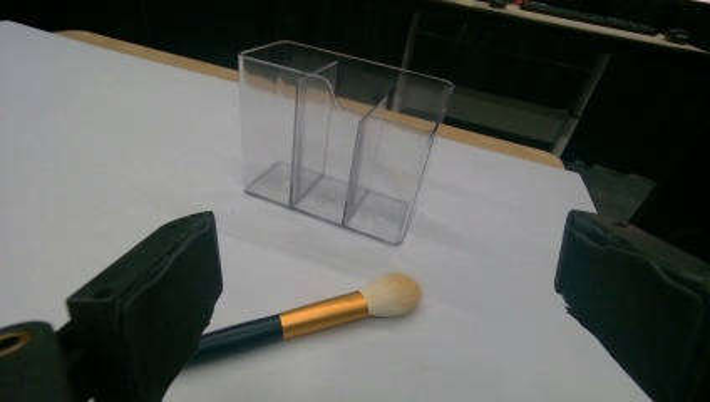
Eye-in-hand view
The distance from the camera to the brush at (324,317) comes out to 19 cm.
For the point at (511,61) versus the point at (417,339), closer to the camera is the point at (417,339).
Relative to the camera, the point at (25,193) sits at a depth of 24 cm.
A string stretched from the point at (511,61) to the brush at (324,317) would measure 180 cm.
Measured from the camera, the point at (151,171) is 28 cm away.
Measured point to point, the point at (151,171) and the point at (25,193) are 8 cm apart.
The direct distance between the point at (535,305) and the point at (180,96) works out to 41 cm.
